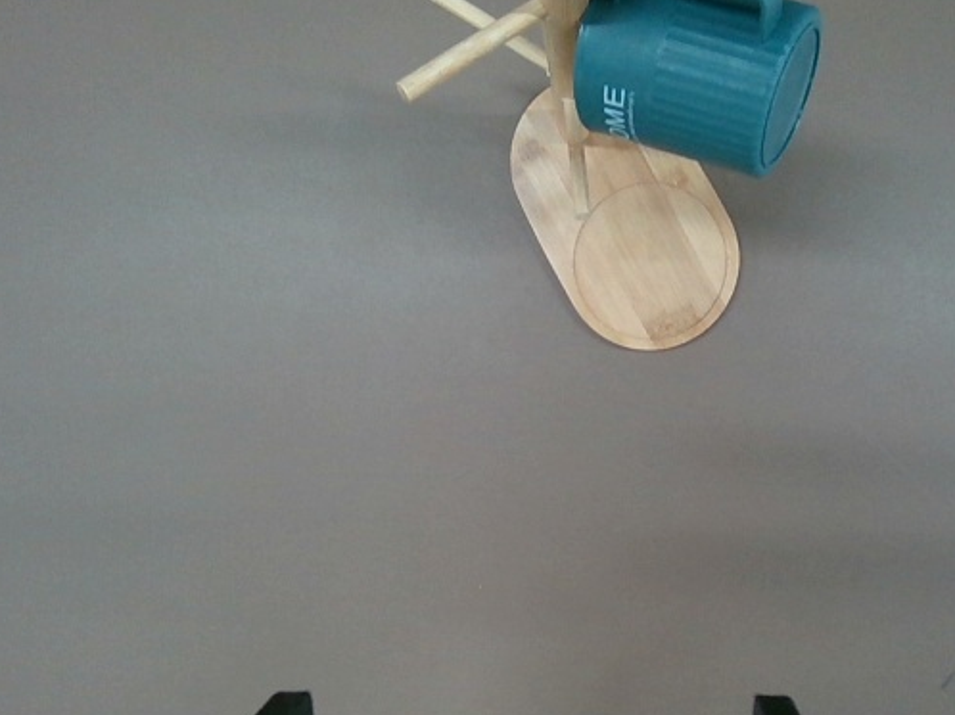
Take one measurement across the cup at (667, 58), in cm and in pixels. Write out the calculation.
Real span ≈ 11.7 cm
Opposite edges: (579, 36), (810, 94)
Span in pixels = √((810 − 579)² + (94 − 36)²) = 238 px
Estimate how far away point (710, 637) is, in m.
0.639
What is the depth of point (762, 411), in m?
0.606
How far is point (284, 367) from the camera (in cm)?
60.4
